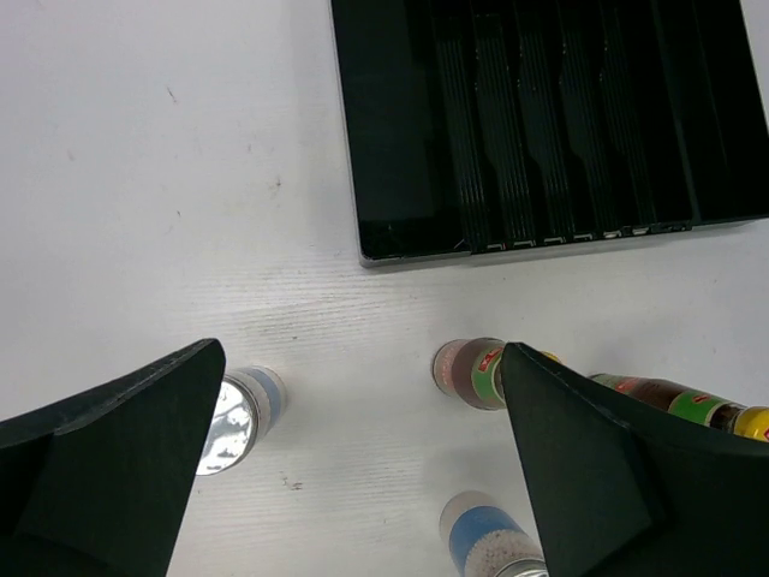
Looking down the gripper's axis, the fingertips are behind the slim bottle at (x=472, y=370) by 78 millimeters.
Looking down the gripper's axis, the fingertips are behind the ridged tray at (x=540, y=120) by 340 millimeters.
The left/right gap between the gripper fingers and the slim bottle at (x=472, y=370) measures 67 millimeters to the right.
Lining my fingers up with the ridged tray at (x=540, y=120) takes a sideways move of 160 millimeters to the right.
